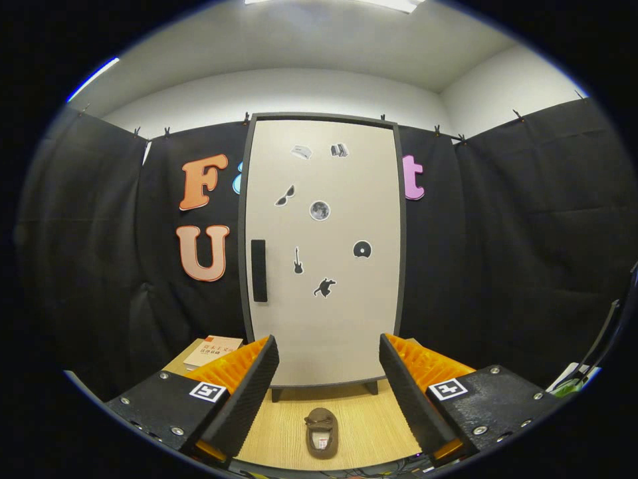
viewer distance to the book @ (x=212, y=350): 61.5cm
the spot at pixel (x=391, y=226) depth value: 49.5cm
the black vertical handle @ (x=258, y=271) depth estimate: 45.5cm
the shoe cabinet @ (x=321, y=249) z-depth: 47.9cm
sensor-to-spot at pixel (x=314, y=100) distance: 117.7cm
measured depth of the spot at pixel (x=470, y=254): 105.7cm
